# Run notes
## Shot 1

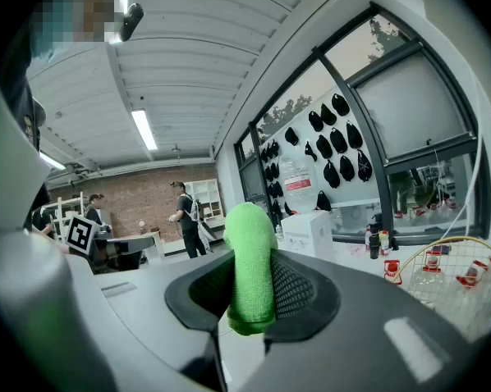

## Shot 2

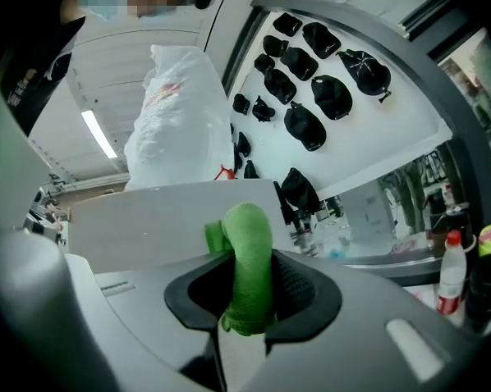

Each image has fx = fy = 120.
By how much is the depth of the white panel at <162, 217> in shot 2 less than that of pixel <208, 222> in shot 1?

3.35m

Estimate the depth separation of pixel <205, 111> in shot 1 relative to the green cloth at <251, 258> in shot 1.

2.03m

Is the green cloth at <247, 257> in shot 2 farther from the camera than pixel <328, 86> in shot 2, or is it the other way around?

Pixel <328, 86> in shot 2

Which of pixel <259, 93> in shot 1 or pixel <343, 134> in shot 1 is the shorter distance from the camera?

Pixel <343, 134> in shot 1

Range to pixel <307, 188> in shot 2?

0.52m

